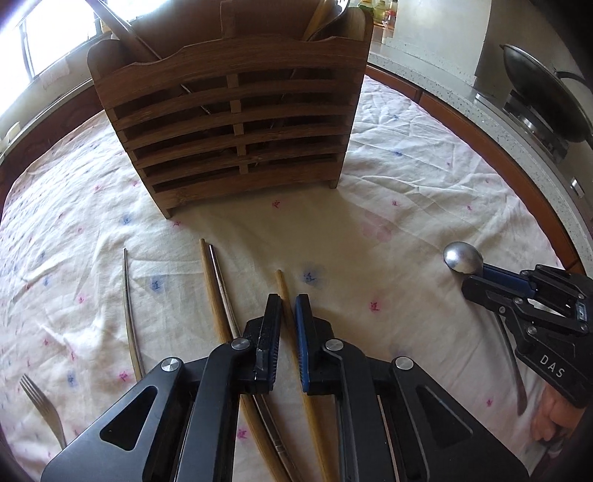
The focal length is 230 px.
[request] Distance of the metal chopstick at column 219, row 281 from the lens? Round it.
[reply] The metal chopstick at column 219, row 281 has a depth from the camera of 13 centimetres.
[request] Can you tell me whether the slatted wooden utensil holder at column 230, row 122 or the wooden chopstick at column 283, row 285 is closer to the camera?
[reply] Depth-wise, of the slatted wooden utensil holder at column 230, row 122 and the wooden chopstick at column 283, row 285, the nearer is the slatted wooden utensil holder.
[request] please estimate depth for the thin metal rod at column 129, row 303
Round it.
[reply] From the viewpoint of this photo, the thin metal rod at column 129, row 303 is 12 centimetres away.
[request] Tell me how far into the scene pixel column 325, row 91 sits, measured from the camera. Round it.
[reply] The camera is separated from pixel column 325, row 91 by 11 centimetres.
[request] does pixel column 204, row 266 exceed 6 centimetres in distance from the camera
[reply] yes
